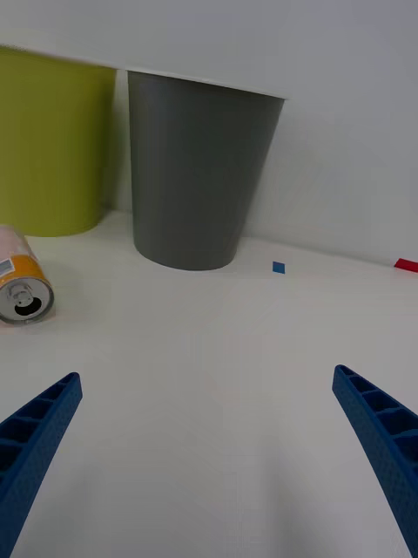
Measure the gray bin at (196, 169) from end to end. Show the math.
Physical size ≈ 22.5 cm
Edges: (172, 267), (206, 83)
Size in the image = sqrt((206 - 172)^2 + (267 - 83)^2) = 187 px
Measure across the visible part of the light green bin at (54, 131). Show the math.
Physical size ≈ 22.4 cm
Edges: (40, 235), (57, 59)
Size in the image = sqrt((57 - 40)^2 + (235 - 59)^2) = 177 px
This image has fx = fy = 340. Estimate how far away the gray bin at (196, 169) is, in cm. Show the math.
Distance from the camera = focal length * physical size / size in the image = 340 * 22.5 / 187 = 40.9 cm
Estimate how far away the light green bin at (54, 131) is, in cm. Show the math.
Distance from the camera = focal length * physical size / size in the image = 340 * 22.4 / 177 = 43.0 cm
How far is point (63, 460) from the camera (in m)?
0.215
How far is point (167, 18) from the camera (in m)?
0.490
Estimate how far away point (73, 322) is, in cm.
33.5
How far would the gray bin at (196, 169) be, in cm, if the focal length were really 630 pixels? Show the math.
Distance from the camera = focal length * physical size / size in the image = 630 * 22.5 / 187 = 75.8 cm
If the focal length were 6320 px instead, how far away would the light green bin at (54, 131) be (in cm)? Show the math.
Distance from the camera = focal length * physical size / size in the image = 6320 * 22.4 / 177 = 799.8 cm
